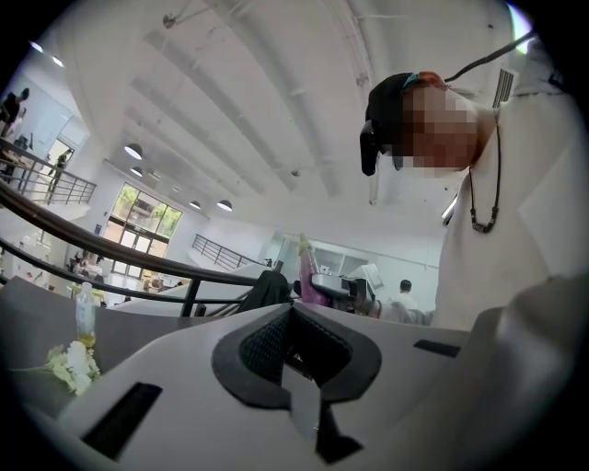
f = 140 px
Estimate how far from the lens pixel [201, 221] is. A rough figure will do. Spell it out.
Six hundred thirteen centimetres
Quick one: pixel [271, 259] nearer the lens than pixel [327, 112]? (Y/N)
N
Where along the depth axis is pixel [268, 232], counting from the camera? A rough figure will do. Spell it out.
Four hundred eighty-four centimetres
